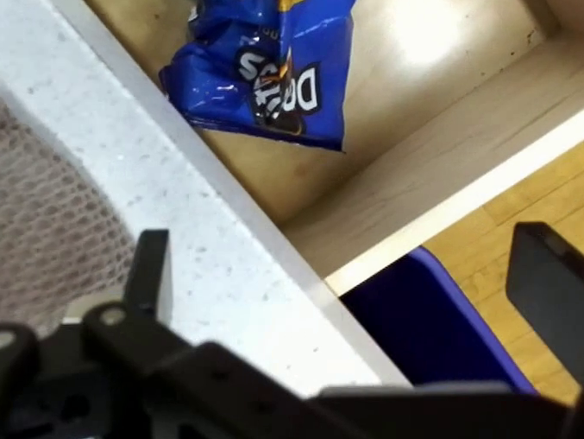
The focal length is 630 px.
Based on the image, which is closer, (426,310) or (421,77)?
(421,77)

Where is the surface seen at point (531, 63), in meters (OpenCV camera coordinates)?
(0.126, -0.083, 0.350)

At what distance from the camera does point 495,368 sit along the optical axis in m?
0.751

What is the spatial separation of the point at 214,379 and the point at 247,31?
219 mm

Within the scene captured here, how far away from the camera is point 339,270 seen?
30.0 cm

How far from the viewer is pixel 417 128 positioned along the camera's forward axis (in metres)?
0.374

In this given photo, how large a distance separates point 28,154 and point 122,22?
0.179 m

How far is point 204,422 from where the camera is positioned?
0.086 meters

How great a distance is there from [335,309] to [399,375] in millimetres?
55

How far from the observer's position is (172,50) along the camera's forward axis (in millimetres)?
349

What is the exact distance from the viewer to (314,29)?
0.906 feet

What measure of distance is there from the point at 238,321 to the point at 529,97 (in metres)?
0.184

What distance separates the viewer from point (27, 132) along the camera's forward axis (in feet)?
0.623

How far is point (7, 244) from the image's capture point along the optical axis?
0.630 ft

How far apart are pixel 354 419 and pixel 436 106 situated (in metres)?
0.299

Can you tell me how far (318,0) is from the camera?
271mm

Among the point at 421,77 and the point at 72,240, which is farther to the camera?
the point at 421,77

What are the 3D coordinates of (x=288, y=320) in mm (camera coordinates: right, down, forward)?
(-2, 41, 260)

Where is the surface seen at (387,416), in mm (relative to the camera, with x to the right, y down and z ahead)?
(14, 29, 97)

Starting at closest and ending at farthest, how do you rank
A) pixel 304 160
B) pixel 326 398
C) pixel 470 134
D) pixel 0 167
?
pixel 326 398
pixel 0 167
pixel 470 134
pixel 304 160

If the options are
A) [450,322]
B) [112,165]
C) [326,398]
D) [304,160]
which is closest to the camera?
[326,398]

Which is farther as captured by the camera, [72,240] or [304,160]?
[304,160]

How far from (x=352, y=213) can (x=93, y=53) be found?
0.176 m
